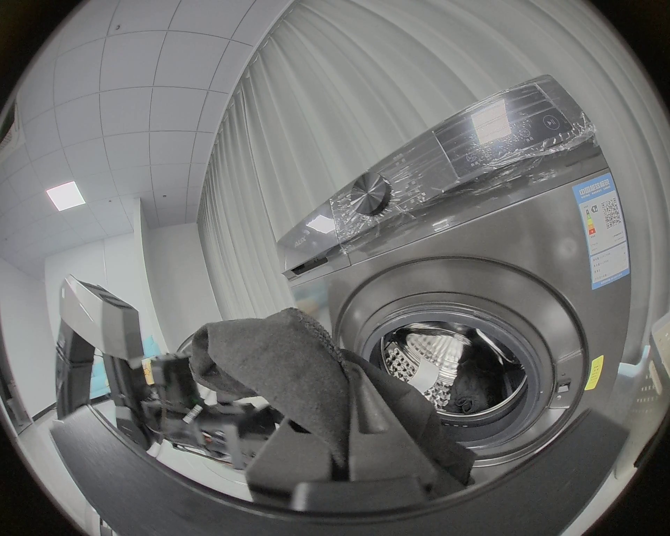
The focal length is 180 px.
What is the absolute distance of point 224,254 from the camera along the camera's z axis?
7.349 ft

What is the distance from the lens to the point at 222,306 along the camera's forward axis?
310.3cm

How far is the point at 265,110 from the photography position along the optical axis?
3.525ft

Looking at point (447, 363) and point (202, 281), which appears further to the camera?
point (202, 281)

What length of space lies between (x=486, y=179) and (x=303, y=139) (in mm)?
1030

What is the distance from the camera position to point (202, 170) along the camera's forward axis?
99.95 inches

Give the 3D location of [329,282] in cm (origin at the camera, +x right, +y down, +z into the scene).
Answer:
(-1.0, 2.8, 34.6)

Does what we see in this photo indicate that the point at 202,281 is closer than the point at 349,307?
No

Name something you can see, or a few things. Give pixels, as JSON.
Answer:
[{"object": "garment", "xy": [278, 363]}]

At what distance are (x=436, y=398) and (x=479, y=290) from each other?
1.505 feet

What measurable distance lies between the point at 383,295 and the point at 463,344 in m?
0.406

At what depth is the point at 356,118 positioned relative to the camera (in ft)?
2.195

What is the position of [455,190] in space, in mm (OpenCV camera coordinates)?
(132, -86, 168)

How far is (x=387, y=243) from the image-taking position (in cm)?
24.5

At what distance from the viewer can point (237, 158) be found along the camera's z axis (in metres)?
1.535

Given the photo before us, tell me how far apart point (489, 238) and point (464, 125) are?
0.438 ft

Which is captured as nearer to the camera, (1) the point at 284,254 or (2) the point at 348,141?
(1) the point at 284,254

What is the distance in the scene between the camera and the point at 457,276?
0.202 meters
